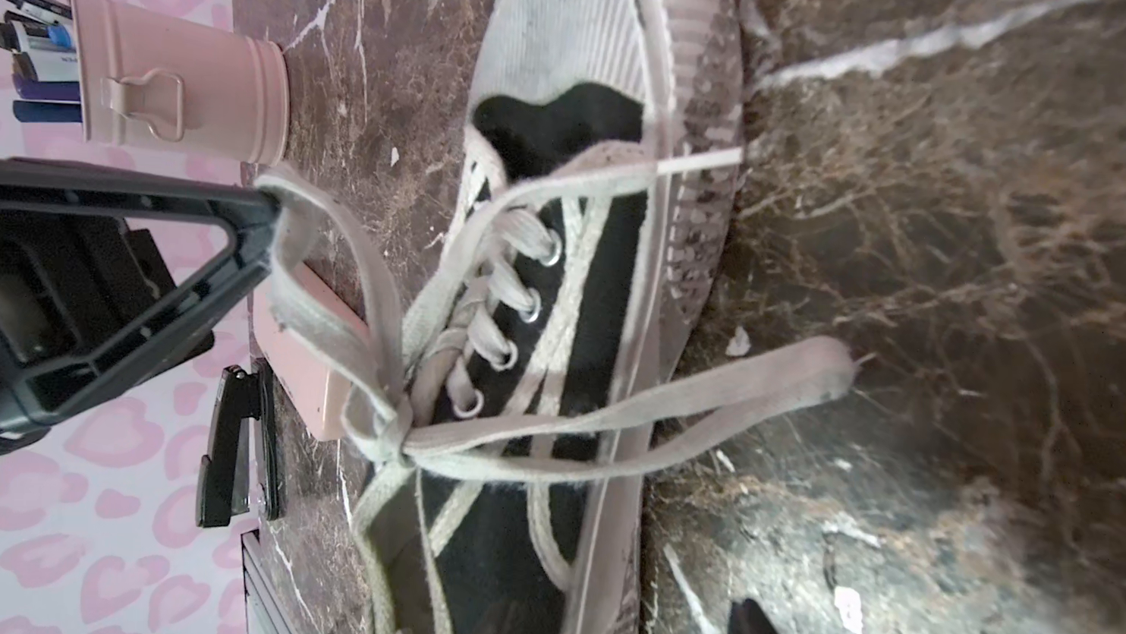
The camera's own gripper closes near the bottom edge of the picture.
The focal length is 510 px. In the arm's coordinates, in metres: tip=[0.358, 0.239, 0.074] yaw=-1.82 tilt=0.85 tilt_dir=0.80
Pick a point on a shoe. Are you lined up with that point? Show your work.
Shoe: at (514, 390)
Spot straight below the gripper: (778, 520)
Error right in the image ≈ -0.047 m
Error up in the image ≈ 0.034 m
Image right, in the arm's axes = (cos(yaw), sin(yaw)) = (cos(-1.82), sin(-1.82)) = (-0.247, -0.969)
Image up, in the arm's axes = (-sin(yaw), cos(yaw)) = (0.969, -0.247)
Move = error right × image right + error up × image up = -0.047 × (-0.247, -0.969) + 0.034 × (0.969, -0.247) = (0.045, 0.037) m
New position = tip + move = (0.358, 0.239) + (0.045, 0.037) = (0.403, 0.276) m
Distance to move = √(0.045² + 0.037²) = 0.058 m
Lined up (within 0.02 m)? 0.058 ≥ 0.02, so no
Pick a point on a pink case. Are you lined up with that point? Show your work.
Pink case: at (317, 387)
Spot straight below the gripper: (778, 520)
Error right in the image ≈ -0.282 m
Error up in the image ≈ 0.005 m
Image right, in the arm's axes = (cos(yaw), sin(yaw)) = (cos(-1.82), sin(-1.82)) = (-0.247, -0.969)
Image up, in the arm's axes = (-sin(yaw), cos(yaw)) = (0.969, -0.247)
Move = error right × image right + error up × image up = -0.282 × (-0.247, -0.969) + 0.005 × (0.969, -0.247) = (0.074, 0.272) m
New position = tip + move = (0.358, 0.239) + (0.074, 0.272) = (0.432, 0.511) m
Distance to move = √(0.074² + 0.272²) = 0.282 m
Lined up (within 0.02 m)? 0.282 ≥ 0.02, so no
